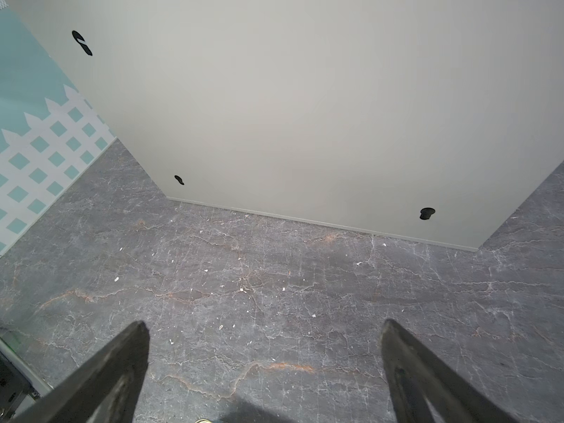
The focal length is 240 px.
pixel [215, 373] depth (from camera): 12.0 in
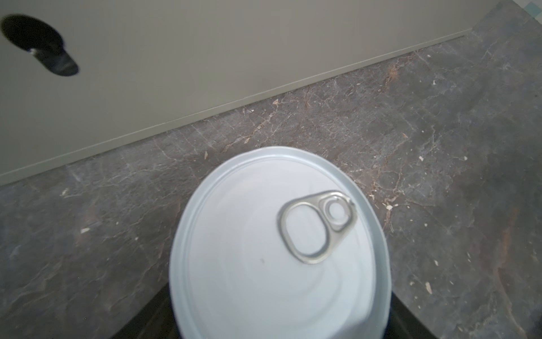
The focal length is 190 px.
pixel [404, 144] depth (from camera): 7.1 in
